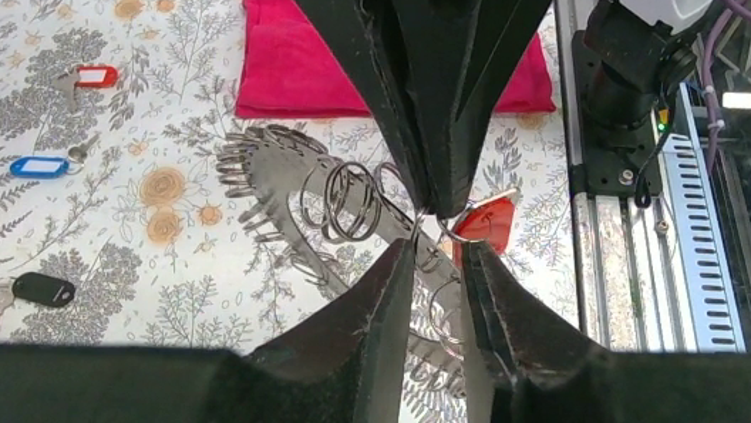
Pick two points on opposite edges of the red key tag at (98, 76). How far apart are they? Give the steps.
Physical size ~ 3.9 cm
Endpoints: (78, 76), (117, 76)
Size in pixels = 117 - 78 = 39 px
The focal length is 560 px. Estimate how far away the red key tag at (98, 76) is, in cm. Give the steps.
Depth = focal length * physical size / size in pixels = 560 * 3.9 / 39 = 56.0 cm
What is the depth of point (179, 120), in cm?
52.8
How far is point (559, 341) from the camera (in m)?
0.080
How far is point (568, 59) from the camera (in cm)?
59.4
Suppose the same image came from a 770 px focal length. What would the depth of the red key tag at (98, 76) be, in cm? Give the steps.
Depth = focal length * physical size / size in pixels = 770 * 3.9 / 39 = 77.0 cm
